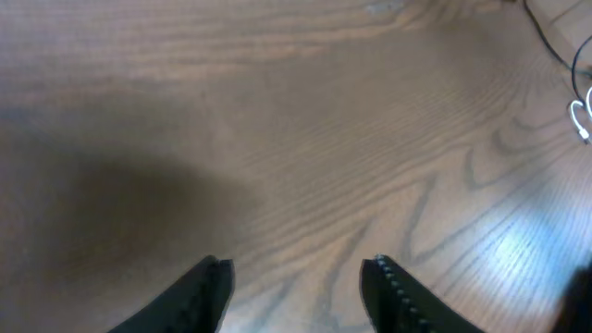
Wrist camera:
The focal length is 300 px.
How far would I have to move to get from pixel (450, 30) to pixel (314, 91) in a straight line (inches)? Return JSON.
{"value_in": 12.1}
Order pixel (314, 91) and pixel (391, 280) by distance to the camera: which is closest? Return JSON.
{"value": "pixel (391, 280)"}
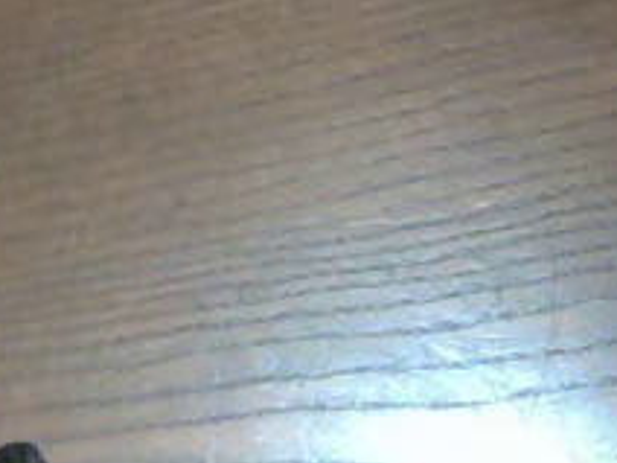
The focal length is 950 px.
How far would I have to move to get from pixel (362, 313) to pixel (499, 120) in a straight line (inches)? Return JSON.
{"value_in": 2.3}
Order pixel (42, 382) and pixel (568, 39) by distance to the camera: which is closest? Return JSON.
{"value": "pixel (568, 39)"}
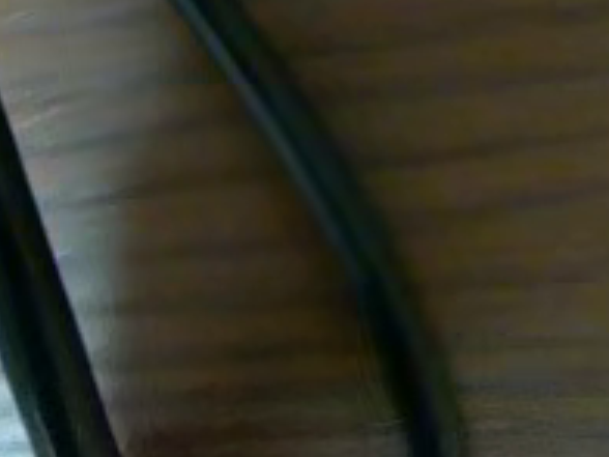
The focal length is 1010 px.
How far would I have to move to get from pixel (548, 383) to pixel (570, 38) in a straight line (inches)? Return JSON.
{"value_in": 1.1}
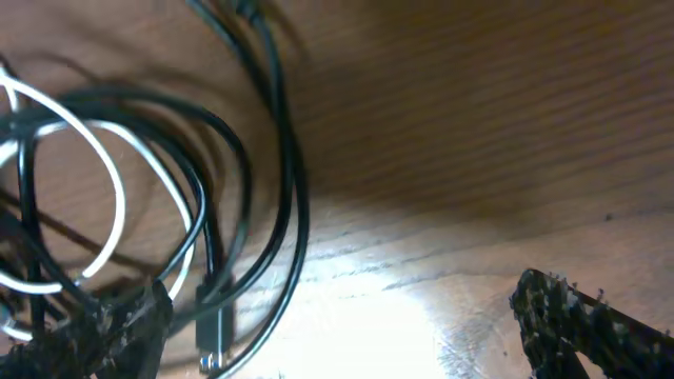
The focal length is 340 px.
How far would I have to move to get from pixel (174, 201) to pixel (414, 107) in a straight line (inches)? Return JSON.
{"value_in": 4.4}
